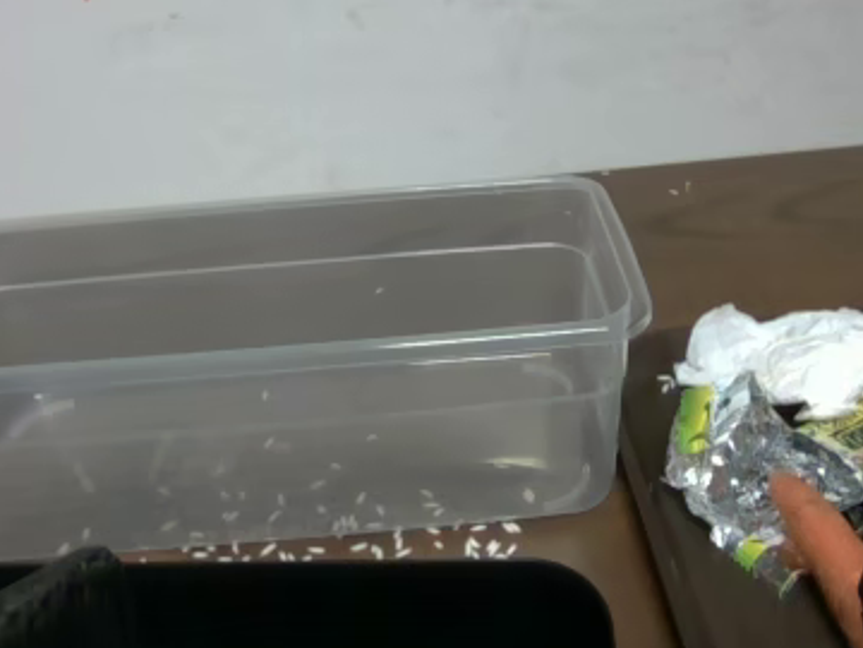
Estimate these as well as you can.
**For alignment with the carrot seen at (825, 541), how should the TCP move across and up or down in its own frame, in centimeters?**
Right by 11.5cm, then down by 12.1cm

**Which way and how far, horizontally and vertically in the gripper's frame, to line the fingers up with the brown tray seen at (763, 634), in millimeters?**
Right by 91mm, then down by 144mm

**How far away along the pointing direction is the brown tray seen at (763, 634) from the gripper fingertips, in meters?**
0.119m

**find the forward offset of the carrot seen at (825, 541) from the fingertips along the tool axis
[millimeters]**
139mm

